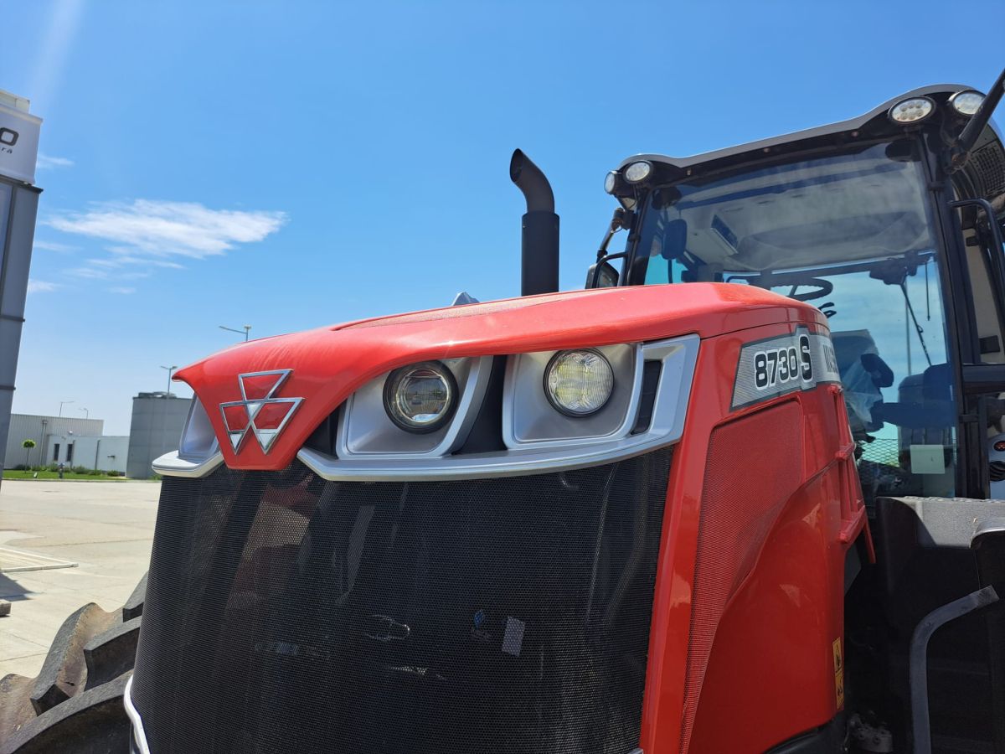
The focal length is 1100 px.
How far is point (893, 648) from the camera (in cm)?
202.4
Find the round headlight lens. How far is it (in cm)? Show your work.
Position in the image: (420, 396)
Edges: (387, 411), (456, 381)
Size in pixels = √((456 − 387)² + (411 − 381)²) = 75 px
Real size ≈ 10.9 cm
Depth = focal length × real size / size in pixels = 1100 × 10.9 / 75 = 159.9 cm
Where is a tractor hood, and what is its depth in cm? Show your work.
Position in the image: (461, 333)
Edges: (200, 394), (813, 308)
Size in pixels = √((813 − 200)² + (394 − 308)²) = 619 px
Real size ≈ 92.6 cm
Depth = focal length × real size / size in pixels = 1100 × 92.6 / 619 = 164.6 cm
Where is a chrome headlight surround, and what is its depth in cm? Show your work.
Position in the image: (398, 441)
Edges: (336, 444), (487, 386)
Size in pixels = √((487 − 336)² + (444 − 386)²) = 162 px
Real size ≈ 23.2 cm
Depth = focal length × real size / size in pixels = 1100 × 23.2 / 162 = 157.5 cm
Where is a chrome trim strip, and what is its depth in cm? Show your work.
Position in the image: (541, 456)
Edges: (321, 477), (688, 398)
Size in pixels = √((688 − 321)² + (477 − 398)²) = 375 px
Real size ≈ 51.3 cm
Depth = focal length × real size / size in pixels = 1100 × 51.3 / 375 = 150.5 cm
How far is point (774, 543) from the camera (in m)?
1.676
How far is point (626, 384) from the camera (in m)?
1.529
